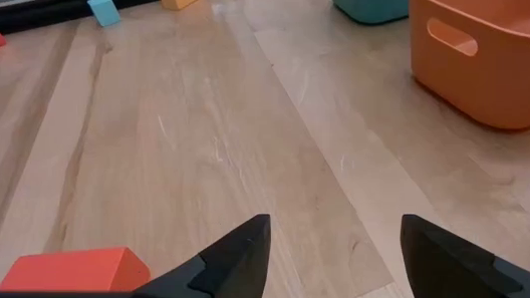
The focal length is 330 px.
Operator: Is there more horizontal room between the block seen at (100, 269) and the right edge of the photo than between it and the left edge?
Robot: yes
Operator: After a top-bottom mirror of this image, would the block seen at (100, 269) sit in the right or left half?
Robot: left
